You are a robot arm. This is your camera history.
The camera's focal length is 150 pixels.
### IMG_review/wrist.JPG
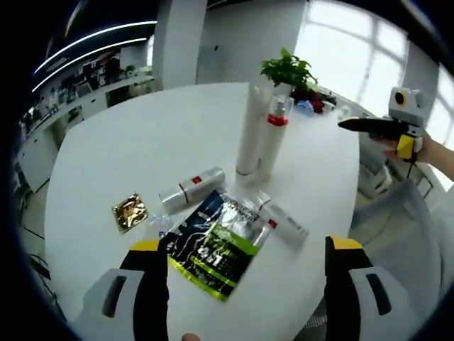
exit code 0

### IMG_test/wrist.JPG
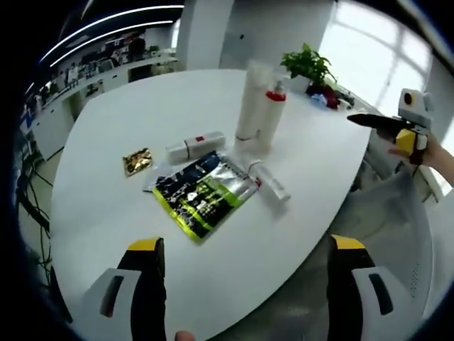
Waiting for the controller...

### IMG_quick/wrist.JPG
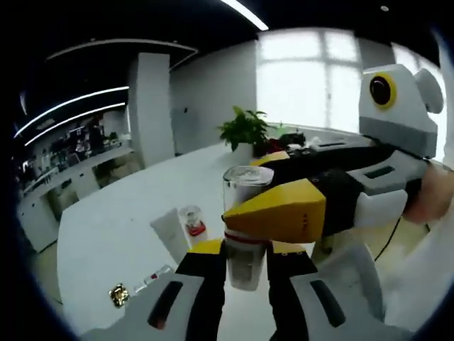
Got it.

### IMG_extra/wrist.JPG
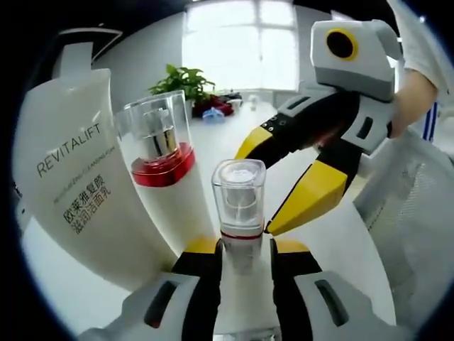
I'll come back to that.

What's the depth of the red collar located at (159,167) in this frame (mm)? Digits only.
73
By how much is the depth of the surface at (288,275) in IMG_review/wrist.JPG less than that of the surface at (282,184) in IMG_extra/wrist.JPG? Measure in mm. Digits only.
97
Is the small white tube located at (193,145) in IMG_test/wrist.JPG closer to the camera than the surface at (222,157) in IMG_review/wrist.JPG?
Yes.
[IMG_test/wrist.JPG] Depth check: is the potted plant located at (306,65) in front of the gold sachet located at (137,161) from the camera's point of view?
No.
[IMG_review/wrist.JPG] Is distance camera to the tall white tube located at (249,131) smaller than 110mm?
No.
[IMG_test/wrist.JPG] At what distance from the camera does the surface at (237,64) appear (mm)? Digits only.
2537
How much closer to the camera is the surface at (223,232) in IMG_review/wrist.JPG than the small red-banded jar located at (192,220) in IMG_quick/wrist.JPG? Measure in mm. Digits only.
63
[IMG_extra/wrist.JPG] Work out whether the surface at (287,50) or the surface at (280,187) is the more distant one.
surface at (287,50)
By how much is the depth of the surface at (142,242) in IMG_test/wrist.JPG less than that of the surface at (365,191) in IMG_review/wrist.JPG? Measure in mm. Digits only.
817
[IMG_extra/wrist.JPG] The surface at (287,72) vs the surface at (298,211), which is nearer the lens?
surface at (298,211)
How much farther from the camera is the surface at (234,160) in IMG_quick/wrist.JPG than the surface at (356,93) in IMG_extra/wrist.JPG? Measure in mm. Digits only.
1004
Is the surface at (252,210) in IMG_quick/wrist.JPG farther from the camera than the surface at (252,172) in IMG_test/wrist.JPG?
No.
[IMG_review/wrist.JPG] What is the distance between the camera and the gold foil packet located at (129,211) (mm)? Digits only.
202
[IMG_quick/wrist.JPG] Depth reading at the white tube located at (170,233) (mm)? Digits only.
234
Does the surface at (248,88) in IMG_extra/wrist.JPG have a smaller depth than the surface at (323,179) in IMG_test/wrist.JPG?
No.
